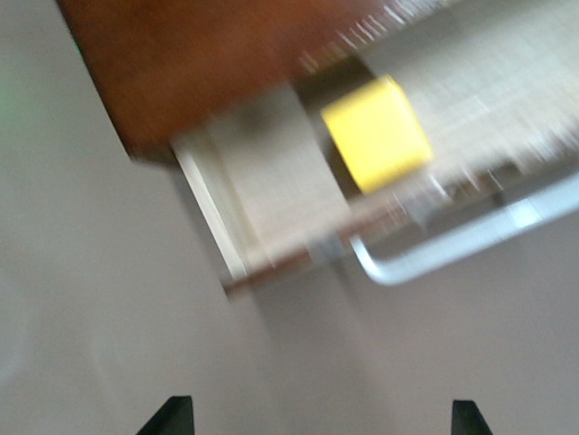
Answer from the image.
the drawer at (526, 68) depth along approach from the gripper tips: 16 cm
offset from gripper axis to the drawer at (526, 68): 13 cm right, 17 cm up
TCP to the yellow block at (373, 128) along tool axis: 13 cm
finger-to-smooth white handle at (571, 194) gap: 19 cm
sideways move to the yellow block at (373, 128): 2 cm right
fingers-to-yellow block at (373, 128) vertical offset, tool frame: 12 cm up
